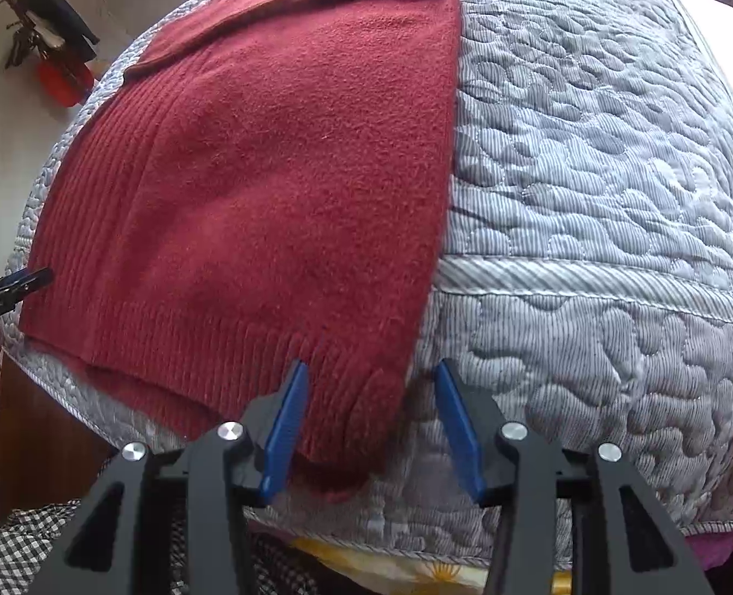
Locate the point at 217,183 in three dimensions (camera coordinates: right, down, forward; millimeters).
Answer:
(-100, -76, 199)

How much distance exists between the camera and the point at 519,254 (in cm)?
13.7

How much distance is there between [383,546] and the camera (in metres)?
0.13

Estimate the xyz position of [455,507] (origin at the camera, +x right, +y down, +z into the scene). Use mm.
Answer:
(38, 92, 122)

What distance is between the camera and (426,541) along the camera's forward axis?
125 millimetres

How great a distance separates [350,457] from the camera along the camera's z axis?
12.7 cm

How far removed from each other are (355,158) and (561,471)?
16.2 centimetres

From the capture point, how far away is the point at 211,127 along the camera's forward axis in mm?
218

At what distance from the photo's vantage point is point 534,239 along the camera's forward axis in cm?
13.7

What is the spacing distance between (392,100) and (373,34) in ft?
0.30

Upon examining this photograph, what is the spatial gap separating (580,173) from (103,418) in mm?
372

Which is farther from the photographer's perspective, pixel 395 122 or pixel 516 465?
pixel 395 122

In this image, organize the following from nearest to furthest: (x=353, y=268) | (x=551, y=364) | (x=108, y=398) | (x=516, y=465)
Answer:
(x=516, y=465) → (x=551, y=364) → (x=353, y=268) → (x=108, y=398)

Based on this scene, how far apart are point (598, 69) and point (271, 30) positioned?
0.990ft

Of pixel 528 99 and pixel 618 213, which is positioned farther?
pixel 528 99

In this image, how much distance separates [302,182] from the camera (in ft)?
0.56

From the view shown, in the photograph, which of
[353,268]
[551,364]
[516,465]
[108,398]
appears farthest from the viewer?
[108,398]

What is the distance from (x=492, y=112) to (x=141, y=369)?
26.2cm

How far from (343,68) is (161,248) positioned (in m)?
0.18

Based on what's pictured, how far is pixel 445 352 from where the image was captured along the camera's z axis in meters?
0.13

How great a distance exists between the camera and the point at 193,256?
178mm

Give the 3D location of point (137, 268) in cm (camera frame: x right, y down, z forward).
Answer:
(-16.4, -2.0, 19.9)

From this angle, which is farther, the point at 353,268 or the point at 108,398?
the point at 108,398
